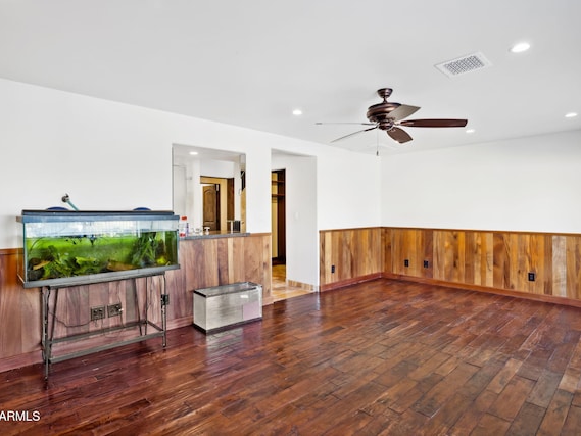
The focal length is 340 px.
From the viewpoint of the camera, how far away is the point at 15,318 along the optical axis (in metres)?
2.78

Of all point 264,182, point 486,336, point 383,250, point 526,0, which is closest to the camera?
point 526,0

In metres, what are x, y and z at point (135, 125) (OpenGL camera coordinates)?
(-1.56, 0.93, -3.42)

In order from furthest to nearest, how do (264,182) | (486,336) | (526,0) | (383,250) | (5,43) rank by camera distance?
(383,250), (264,182), (486,336), (5,43), (526,0)

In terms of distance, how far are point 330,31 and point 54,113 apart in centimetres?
248

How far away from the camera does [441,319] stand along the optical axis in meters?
3.95

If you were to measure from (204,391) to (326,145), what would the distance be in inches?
158

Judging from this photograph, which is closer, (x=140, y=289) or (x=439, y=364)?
(x=439, y=364)

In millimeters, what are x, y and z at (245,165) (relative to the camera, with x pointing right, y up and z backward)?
(-572, 664, -4336)

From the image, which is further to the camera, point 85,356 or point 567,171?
point 567,171

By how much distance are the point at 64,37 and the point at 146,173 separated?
149 centimetres

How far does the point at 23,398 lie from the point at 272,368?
1.71 metres

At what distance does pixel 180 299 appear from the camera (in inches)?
147

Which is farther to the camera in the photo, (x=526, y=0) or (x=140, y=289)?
(x=140, y=289)

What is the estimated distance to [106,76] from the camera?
8.95 feet

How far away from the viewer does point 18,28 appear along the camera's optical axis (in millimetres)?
2038

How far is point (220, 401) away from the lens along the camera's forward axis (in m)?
2.26

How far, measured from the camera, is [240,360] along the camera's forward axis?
9.39 feet

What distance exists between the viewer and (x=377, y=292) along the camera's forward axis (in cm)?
524

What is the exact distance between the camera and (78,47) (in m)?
2.28

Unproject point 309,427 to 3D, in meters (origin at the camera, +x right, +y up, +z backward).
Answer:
(0.11, -1.22, -1.98)

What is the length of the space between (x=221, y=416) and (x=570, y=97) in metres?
4.08

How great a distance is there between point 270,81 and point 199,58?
0.62m
